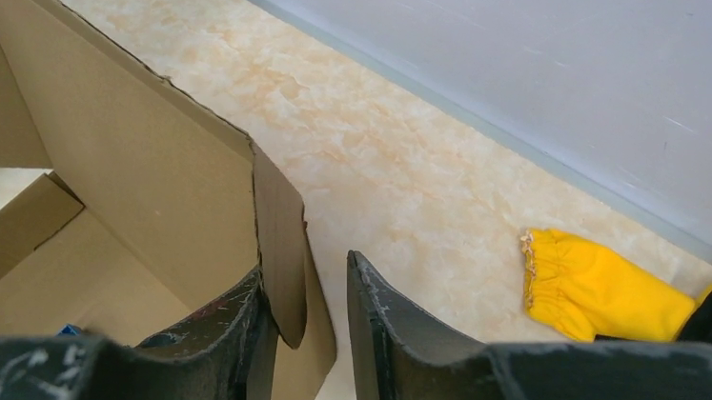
the box at (130,236) forward distance from tips along the gripper's pointing direction - 4.8 inches.
fingertip-to-box at (130,236) lateral offset - 6.3 inches left.
